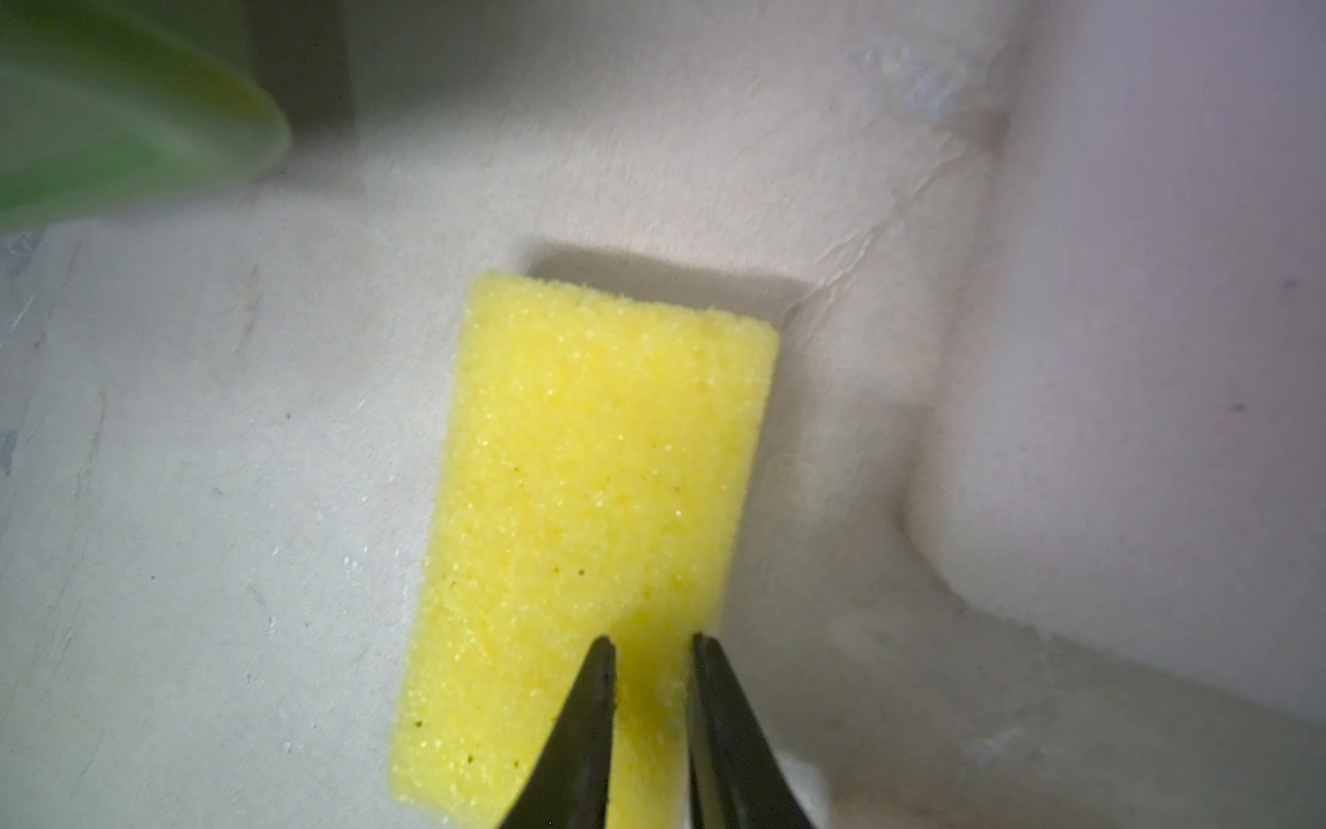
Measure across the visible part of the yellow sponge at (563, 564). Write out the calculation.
Real span ≈ 6.4 cm
Edges: (431, 541), (722, 592)
Apparent span = √((722 - 431)² + (592 - 541)²) = 295 px
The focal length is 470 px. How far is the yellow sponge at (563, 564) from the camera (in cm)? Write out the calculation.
Distance = focal length × real span / apparent span = 470 × 6.4 / 295 = 10.2 cm
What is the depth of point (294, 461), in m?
0.144
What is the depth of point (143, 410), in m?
0.161
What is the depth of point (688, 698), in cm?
9.0
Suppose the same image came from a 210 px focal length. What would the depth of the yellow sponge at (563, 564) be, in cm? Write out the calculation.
Distance = focal length × real span / apparent span = 210 × 6.4 / 295 = 4.6 cm
